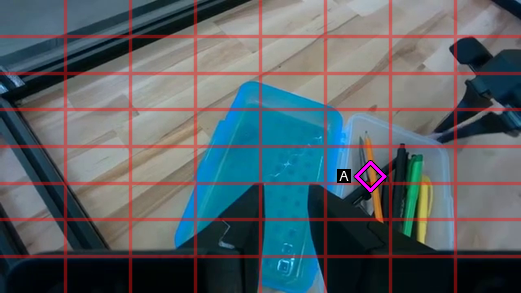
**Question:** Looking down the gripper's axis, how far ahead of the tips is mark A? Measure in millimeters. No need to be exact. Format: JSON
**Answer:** {"estimate_mm": 184}

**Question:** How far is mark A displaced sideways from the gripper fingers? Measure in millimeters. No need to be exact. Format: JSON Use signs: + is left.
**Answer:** {"left_mm": -116}

